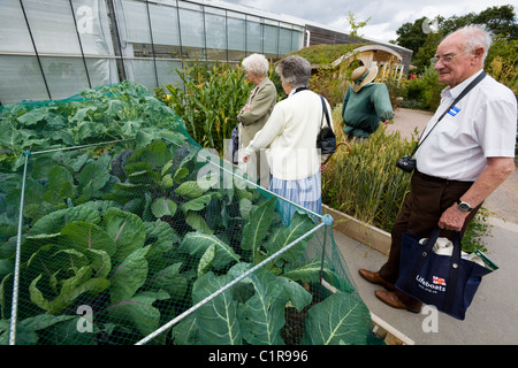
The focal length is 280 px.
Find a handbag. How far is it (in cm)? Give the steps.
Position in the image: (441, 273)
Opposite edges: (401, 257), (477, 288)
Apparent span = sqrt((477 - 401)^2 + (288 - 257)^2) = 82 px
True span ≈ 47.1 cm
Depth = focal length * true span / apparent span = 280 * 47.1 / 82 = 160.8 cm
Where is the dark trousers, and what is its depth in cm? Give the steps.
Position in the image: (423, 219)
Opposite edges: (388, 281), (444, 179)
Apparent span = sqrt((444 - 388)^2 + (281 - 179)^2) = 116 px
True span ≈ 71.6 cm
Depth = focal length * true span / apparent span = 280 * 71.6 / 116 = 172.8 cm
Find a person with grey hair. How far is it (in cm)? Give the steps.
Position in the image: (294, 139)
Opposite edges: (288, 224), (295, 55)
Apparent span = sqrt((295 - 288)^2 + (224 - 55)^2) = 169 px
True span ≈ 120.8 cm
Depth = focal length * true span / apparent span = 280 * 120.8 / 169 = 200.1 cm
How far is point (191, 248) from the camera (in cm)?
133.7
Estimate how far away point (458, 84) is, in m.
1.562
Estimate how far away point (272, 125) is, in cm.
192.9
